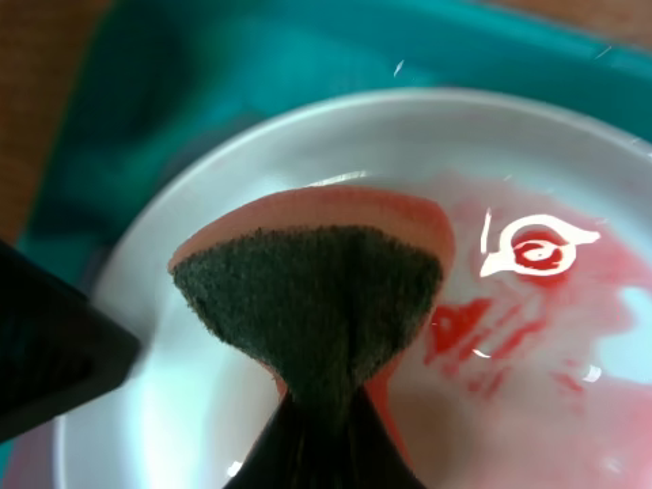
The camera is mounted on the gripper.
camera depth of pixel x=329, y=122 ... 11.3cm
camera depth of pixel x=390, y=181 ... 12.1cm
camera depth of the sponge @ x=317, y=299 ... 7.9cm
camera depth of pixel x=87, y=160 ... 14.7cm
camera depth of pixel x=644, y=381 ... 11.3cm
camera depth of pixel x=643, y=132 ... 11.2cm
